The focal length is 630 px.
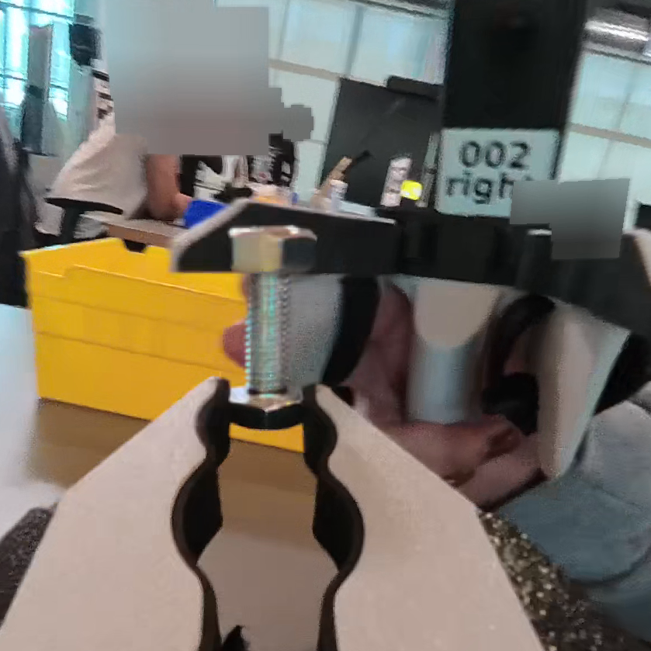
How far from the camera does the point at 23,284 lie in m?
2.034

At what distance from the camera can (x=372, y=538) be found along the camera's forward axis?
85 mm

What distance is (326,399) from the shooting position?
12.2cm

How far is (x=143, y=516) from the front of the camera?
86 millimetres

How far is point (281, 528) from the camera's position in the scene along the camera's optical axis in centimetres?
33.7

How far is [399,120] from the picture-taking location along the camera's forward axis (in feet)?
16.565

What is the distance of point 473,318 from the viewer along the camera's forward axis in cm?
21.1

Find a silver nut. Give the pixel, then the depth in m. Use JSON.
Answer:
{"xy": [268, 405], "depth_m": 0.130}

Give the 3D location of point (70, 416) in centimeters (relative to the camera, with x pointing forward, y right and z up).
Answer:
(42.6, -18.2, -6.7)

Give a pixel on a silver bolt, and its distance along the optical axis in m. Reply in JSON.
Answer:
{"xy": [268, 331], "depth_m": 0.129}

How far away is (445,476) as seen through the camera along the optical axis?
0.726 feet
